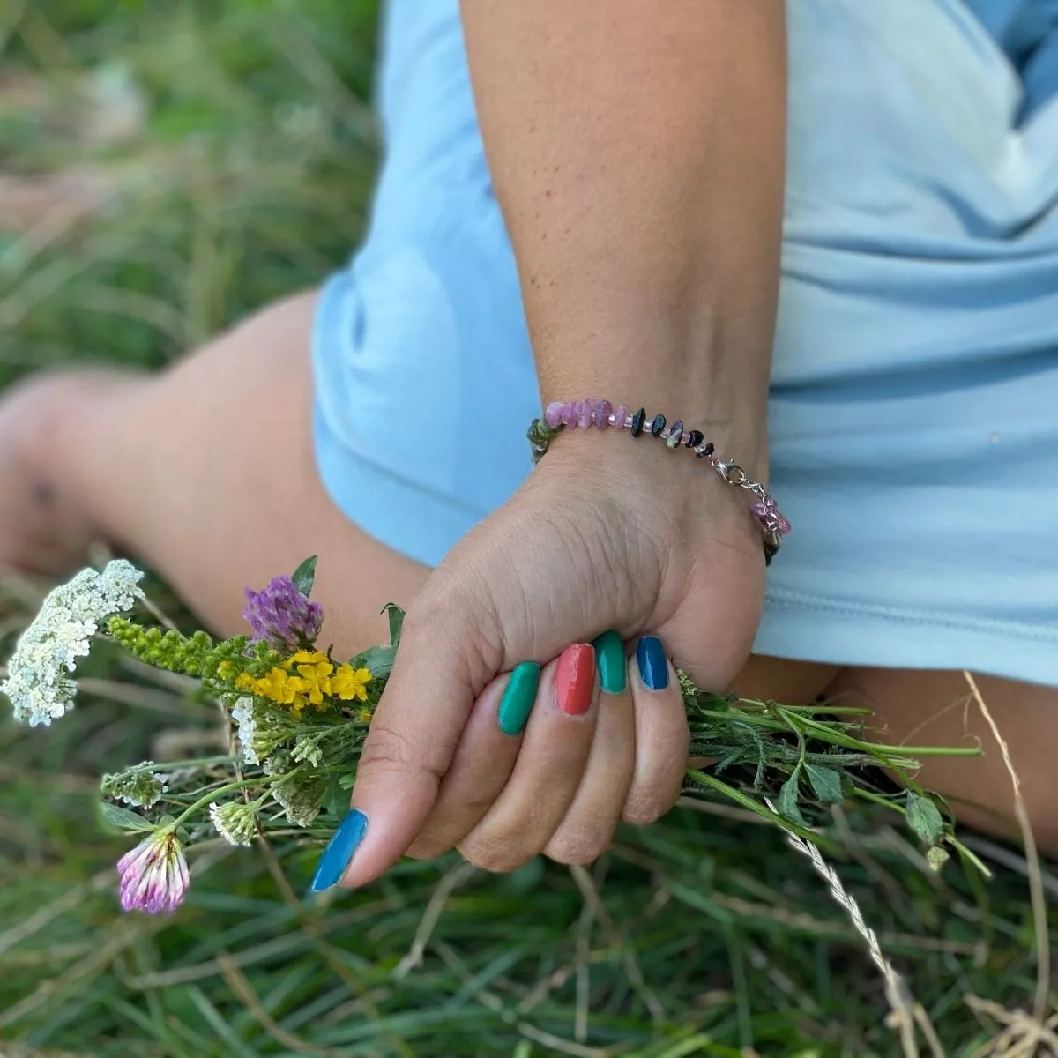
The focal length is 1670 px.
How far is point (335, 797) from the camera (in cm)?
36.5
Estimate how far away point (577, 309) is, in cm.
40.0
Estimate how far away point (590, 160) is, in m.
0.40
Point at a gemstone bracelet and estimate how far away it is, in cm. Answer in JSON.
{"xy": [672, 439], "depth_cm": 38.8}
